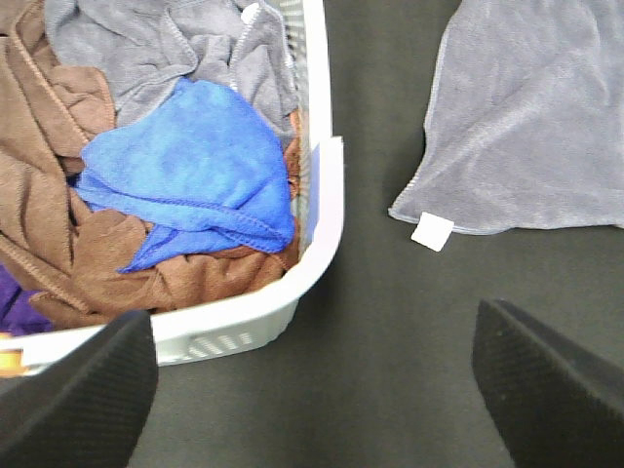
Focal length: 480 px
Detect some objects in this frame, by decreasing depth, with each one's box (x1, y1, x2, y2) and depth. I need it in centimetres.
gray cloth: [390, 0, 624, 234], 44.3 cm
gray cloth: [45, 0, 297, 144], 38.1 cm
blue cloth: [76, 78, 294, 272], 34.1 cm
brown cloth: [0, 0, 298, 329], 31.8 cm
white plastic basket: [0, 0, 344, 372], 17.7 cm

